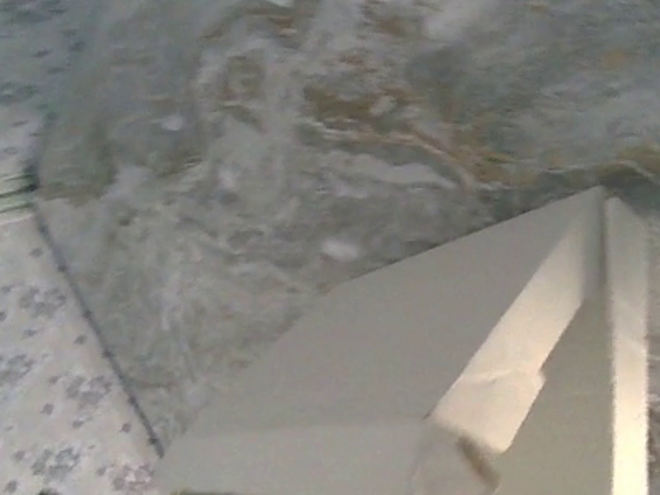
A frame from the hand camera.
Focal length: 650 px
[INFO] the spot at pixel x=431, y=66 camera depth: 309mm
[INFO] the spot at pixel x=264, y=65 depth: 396mm
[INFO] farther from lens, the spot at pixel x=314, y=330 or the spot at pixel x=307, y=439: The spot at pixel x=314, y=330
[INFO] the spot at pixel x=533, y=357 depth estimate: 195mm
